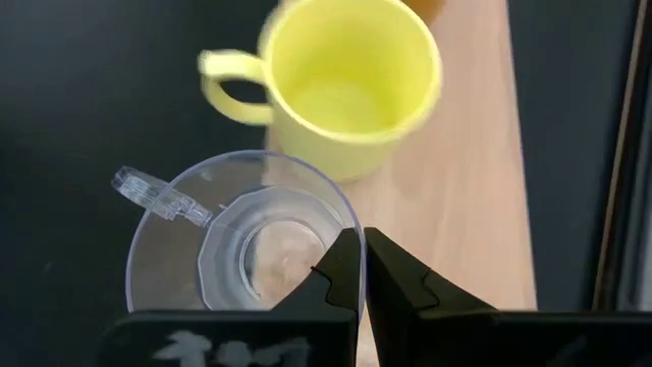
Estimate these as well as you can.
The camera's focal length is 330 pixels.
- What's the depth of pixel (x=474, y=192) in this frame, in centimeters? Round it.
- 25 cm from the camera.
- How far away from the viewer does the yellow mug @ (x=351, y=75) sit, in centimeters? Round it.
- Close to 22 cm.
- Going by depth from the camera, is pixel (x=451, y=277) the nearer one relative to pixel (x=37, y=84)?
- yes
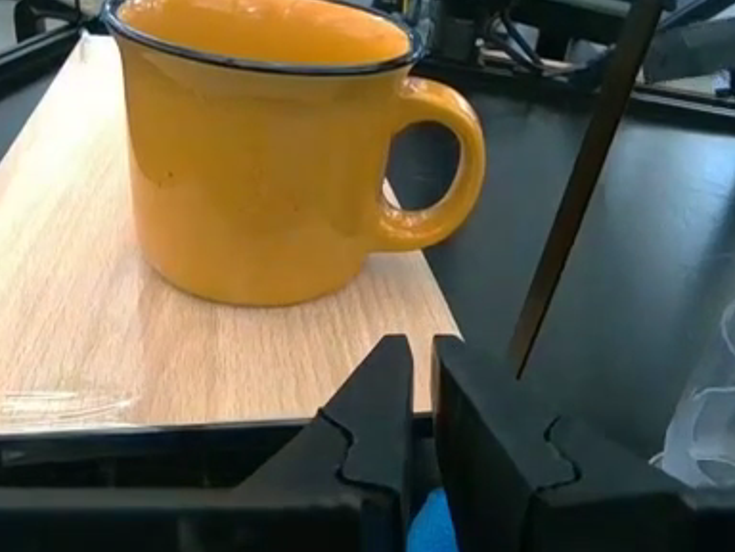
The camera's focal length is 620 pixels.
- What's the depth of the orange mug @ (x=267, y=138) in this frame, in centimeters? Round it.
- 19 cm from the camera.
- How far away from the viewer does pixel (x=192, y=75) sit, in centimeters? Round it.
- Close to 18 cm.
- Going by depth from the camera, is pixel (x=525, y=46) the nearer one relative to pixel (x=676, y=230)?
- no
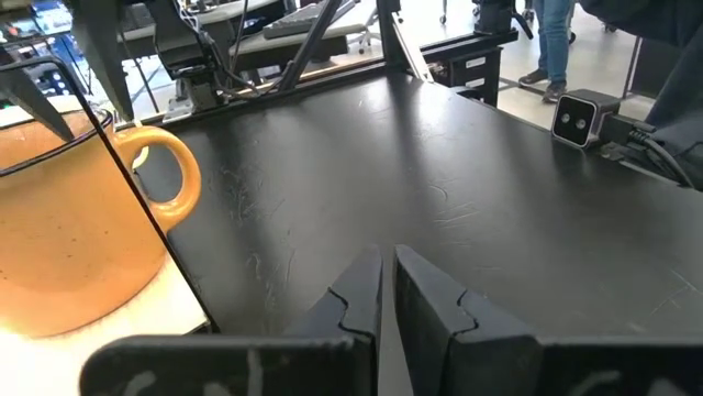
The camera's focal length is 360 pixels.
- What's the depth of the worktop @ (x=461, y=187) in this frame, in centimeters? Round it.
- 32 cm from the camera.
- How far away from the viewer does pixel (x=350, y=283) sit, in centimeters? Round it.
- Close to 8 cm.
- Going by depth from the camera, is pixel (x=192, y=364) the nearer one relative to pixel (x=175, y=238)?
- yes
